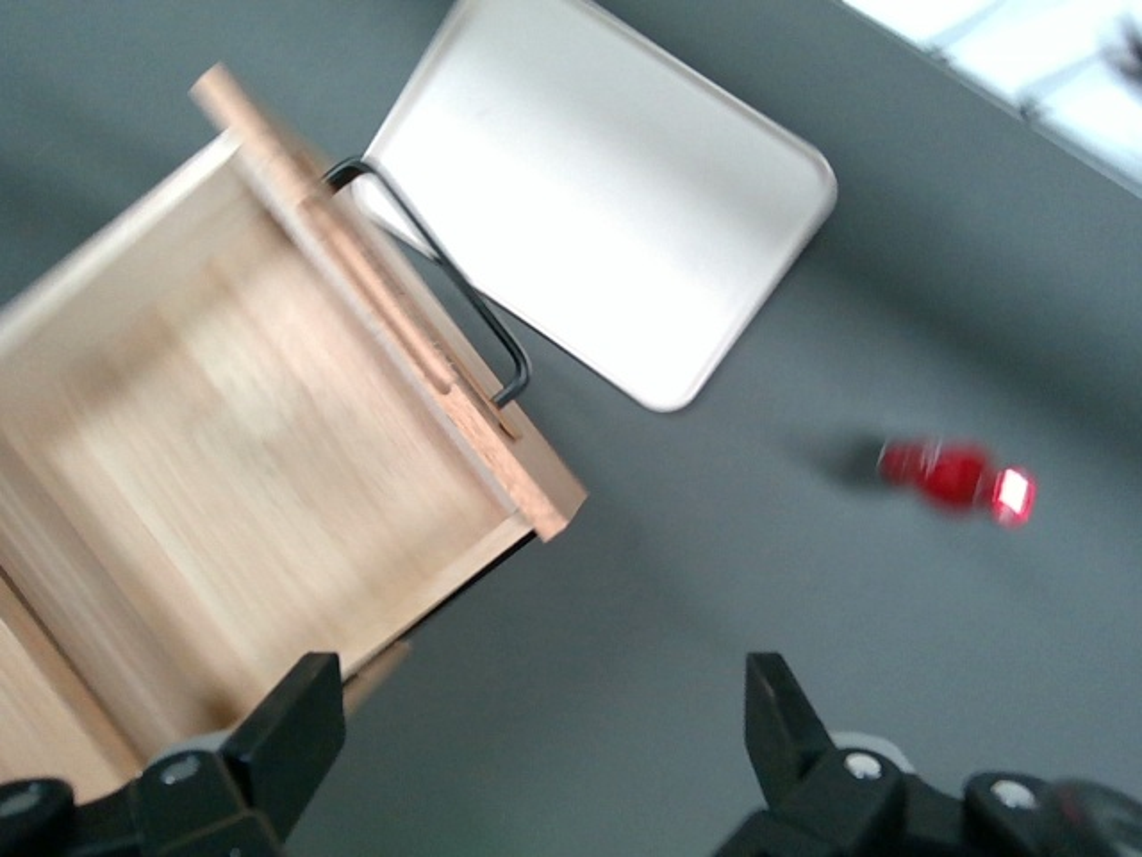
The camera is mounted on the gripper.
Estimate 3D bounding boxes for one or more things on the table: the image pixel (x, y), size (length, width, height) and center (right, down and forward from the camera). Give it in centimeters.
red bottle: [951, 475]; [4.8, 4.4, 17.3]; [28.8, 3.5, 52.7] cm

